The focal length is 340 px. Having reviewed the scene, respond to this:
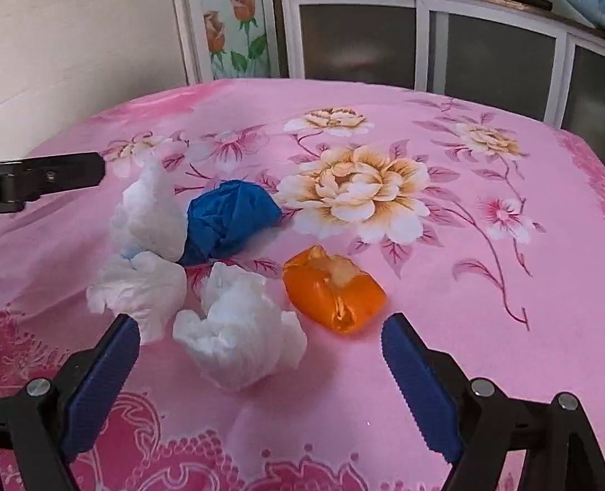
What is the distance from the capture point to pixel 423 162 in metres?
0.321

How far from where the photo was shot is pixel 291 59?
0.990 m

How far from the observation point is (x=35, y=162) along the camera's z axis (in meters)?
0.118

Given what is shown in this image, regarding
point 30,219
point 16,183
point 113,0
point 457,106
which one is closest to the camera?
point 16,183

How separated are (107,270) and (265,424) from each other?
0.404 ft

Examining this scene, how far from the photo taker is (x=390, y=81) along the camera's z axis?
969mm

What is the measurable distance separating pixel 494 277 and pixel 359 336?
11.1 centimetres

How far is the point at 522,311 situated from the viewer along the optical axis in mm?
189

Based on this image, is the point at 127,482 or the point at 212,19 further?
the point at 212,19

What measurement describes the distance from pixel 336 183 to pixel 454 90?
0.882 metres

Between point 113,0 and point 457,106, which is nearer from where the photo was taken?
point 457,106

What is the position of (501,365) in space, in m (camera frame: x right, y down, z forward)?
(0.116, 0.069, 0.163)

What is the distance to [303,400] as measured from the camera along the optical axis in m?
0.156

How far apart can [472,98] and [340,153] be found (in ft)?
2.814

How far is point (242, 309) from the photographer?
13.9 cm

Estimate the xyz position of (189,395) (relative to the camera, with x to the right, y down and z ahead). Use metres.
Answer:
(-0.055, 0.077, 0.154)

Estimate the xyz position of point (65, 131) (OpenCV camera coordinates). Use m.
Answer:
(-0.374, -0.180, 0.426)

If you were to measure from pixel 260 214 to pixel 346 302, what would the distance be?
0.327 ft

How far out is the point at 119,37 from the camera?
118.0 centimetres

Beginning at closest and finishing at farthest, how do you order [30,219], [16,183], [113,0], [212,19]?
[16,183], [30,219], [113,0], [212,19]

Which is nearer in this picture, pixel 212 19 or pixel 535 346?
pixel 535 346

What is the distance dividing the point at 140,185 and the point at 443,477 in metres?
0.230

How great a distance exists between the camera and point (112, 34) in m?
1.133
